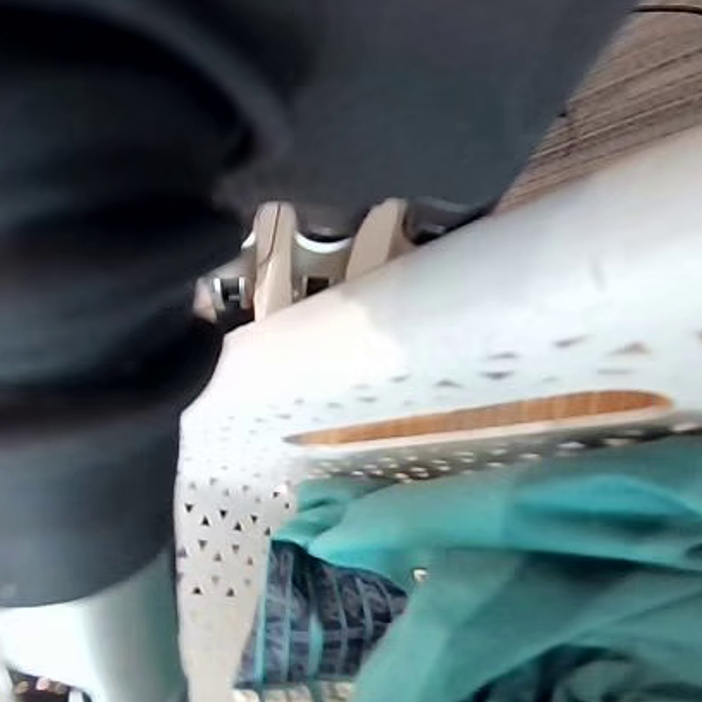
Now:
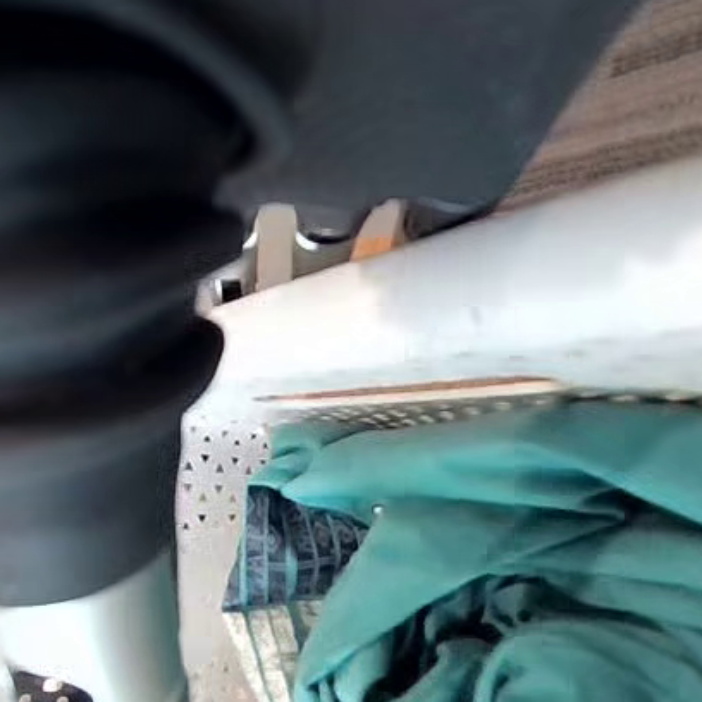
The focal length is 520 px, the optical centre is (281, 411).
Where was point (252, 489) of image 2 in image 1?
[274, 544]
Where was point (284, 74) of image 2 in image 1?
on the gripper
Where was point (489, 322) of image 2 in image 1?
[613, 287]
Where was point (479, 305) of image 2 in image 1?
[599, 268]
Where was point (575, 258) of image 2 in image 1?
out of view
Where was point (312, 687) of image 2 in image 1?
out of view
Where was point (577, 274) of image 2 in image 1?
out of view
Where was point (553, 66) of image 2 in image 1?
on the gripper
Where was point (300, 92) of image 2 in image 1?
on the gripper
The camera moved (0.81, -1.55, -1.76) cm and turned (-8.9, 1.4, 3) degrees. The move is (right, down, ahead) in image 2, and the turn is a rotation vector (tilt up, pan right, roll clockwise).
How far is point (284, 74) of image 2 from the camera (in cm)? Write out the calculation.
In image 1: it moves with the camera, so can't triangulate
Estimated depth ~ 4.5 cm
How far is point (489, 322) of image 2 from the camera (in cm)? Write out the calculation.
In image 1: (613, 287)
Lens distortion: small
With the camera's turn undone = (613, 287) rotated by (8.9, -1.4, -3) degrees = (603, 182)
Shift in y = 182 - 322 = -140 px
Pixels from centre = 182 - 411 = -229 px
Depth = (focal length * move down - pixels from centre * move ahead) / shift = (520 * (-1.55) - (-229) * (-1.76)) / (-140) = (-806 - 403.04) / (-140) = -1209.04 / (-140) = 8.6 cm
